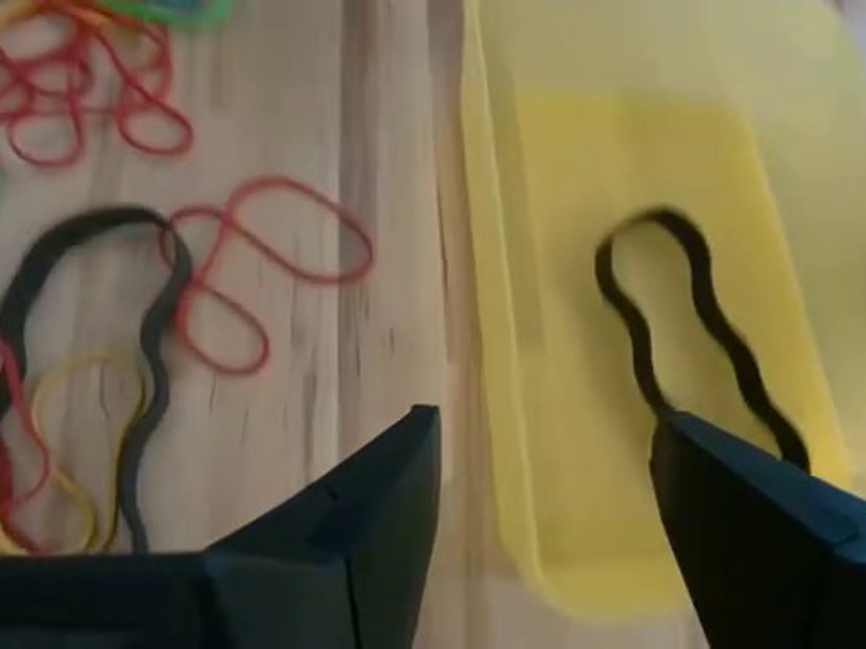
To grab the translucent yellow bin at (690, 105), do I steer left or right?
Right.
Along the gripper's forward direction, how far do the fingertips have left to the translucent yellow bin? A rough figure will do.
Approx. 25 centimetres.
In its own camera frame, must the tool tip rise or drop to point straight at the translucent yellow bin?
Up.
